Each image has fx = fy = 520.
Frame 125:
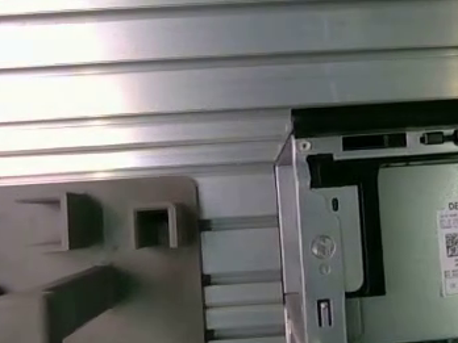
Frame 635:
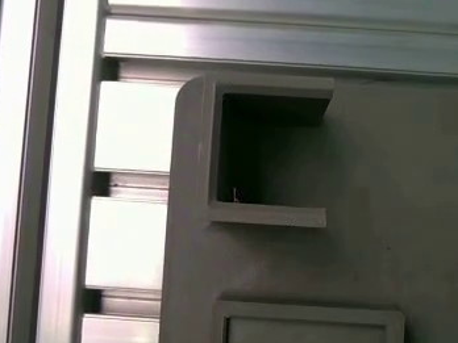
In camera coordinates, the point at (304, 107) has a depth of 14.9 centimeters.
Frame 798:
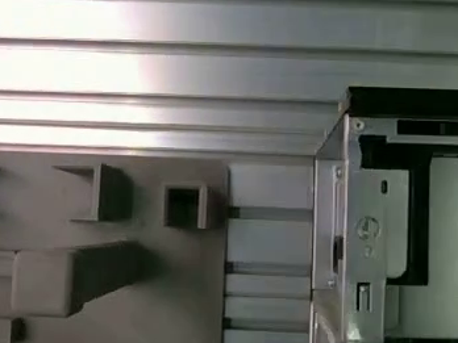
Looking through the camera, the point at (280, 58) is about 38.7 centimeters away.
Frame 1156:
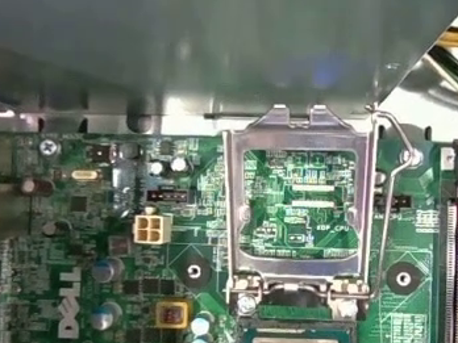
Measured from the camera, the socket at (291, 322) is 18.1 centimeters away.
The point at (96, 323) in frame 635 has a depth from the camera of 18.1 centimeters.
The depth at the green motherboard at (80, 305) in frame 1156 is 19.4 centimeters.
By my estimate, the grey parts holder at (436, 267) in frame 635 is 16.6 centimeters from the camera.
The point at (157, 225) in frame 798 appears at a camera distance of 37.4 centimeters.
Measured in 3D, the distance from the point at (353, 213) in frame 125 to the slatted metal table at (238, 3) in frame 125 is 23.8 centimeters.
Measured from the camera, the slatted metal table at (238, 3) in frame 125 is 39.5 centimeters away.
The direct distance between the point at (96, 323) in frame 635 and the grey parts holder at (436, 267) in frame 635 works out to 11.7 centimeters.
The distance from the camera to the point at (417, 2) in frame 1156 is 8.2 centimeters.
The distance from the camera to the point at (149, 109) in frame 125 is 39.3 centimeters.
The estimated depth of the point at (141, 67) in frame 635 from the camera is 19.0 centimeters.
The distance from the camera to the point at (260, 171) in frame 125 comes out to 38.5 centimeters.
